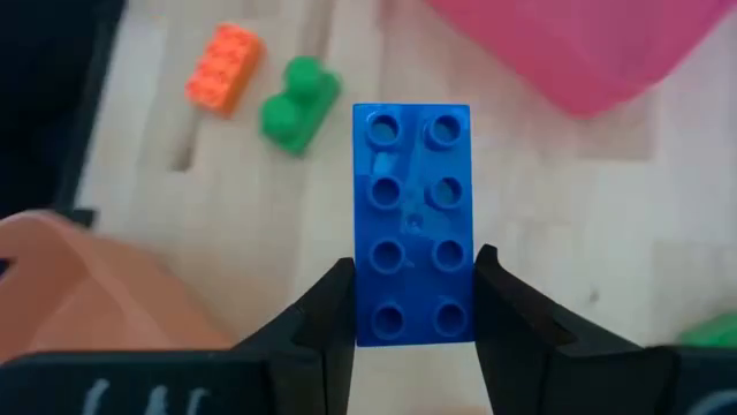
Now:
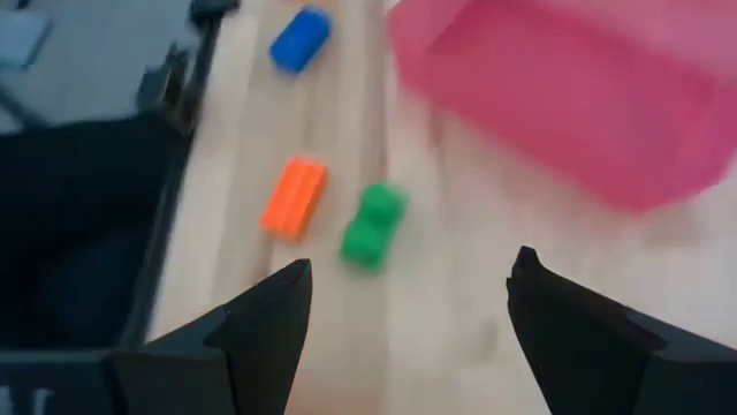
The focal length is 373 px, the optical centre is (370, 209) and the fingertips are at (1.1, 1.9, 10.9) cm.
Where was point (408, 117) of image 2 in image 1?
out of view
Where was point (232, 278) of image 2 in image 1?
[157, 156]
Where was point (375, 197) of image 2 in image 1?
[302, 70]
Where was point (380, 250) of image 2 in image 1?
[300, 129]
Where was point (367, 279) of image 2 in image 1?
[288, 162]
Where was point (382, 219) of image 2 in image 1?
[306, 96]
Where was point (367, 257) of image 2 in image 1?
[285, 136]
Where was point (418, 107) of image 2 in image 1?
out of view
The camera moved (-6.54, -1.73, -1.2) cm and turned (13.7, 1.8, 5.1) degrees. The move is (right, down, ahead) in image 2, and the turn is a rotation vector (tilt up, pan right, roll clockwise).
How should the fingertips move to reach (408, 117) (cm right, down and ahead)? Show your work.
Same point in image 1: out of view, so can't triangulate
Depth by eye ≈ 34.1 cm
Right of the camera = (x - centre x) × depth / focal length = (408 - 370) × 34.1 / 373 = 3.5 cm
Down from the camera = (y - centre y) × depth / focal length = (117 - 209) × 34.1 / 373 = -8.4 cm
Offset = (right, down, depth) - fingertips = (3.5, -8.4, 34.1) - (1.1, 1.9, 10.9) = (2.4, -10.3, 23.2) cm
If I closed now, would that point be between the fingertips? no
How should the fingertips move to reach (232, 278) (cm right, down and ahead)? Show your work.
Same point in image 1: (157, 156)
Lens distortion: small
Without the rotation = (157, 156) rotated by (-13.7, -1.8, -5.1) degrees = (141, 265)
Parallax in x = 141 - 232 = -91 px
Pixels from centre = 141 - 370 = -229 px
Depth = (focal length × move right - pixels from centre × move ahead) / parallax = (373 × (-6.54) - (-229) × (-1.2)) / (-91) = (-2439.42 - 274.8) / (-91) = -2714.22 / (-91) = 29.8 cm
Right of the camera = (x - centre x) × depth / focal length = (232 - 370) × 29.8 / 373 = -11.0 cm
Down from the camera = (y - centre y) × depth / focal length = (278 - 209) × 29.8 / 373 = 5.5 cm
Offset = (right, down, depth) - fingertips = (-11.0, 5.5, 29.8) - (1.1, 1.9, 10.9) = (-12.1, 3.6, 18.9) cm
If I closed now, would that point be between the fingertips? no
